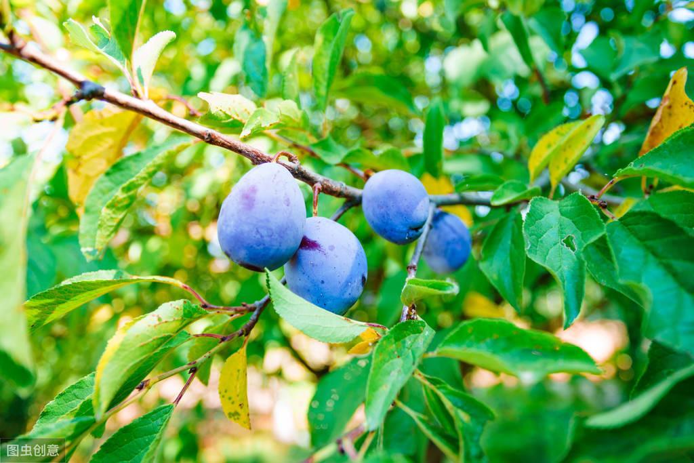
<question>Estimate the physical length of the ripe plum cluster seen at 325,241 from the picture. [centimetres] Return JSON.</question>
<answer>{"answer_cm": 11.1}</answer>
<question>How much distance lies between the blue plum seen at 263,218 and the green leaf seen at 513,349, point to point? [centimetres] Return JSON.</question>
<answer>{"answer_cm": 10.8}</answer>
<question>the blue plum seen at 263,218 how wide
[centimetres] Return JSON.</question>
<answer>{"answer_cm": 3.5}</answer>
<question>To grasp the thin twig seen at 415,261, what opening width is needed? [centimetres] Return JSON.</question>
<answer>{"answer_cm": 0.4}</answer>
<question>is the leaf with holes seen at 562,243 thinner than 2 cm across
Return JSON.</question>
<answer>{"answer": false}</answer>
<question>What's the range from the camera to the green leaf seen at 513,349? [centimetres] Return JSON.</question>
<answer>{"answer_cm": 19.4}</answer>
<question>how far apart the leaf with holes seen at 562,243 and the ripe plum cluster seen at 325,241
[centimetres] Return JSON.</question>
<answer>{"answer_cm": 10.1}</answer>
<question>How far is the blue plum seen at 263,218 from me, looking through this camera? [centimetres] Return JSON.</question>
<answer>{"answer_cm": 22.8}</answer>
